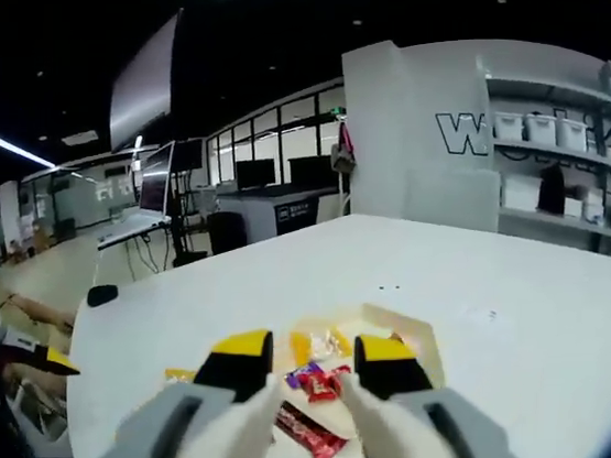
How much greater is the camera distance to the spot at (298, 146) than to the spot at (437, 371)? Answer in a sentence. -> Depth difference is 12.4 ft.
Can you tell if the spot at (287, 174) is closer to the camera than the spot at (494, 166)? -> No.
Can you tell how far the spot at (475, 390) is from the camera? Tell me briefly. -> Maybe 0.5 ft.
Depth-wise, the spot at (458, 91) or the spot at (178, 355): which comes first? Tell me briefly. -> Looks like the spot at (178, 355).
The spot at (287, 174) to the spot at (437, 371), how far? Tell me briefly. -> Approximately 14.1 ft.
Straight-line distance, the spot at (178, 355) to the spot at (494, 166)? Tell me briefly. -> Best guess: 8.4 ft.
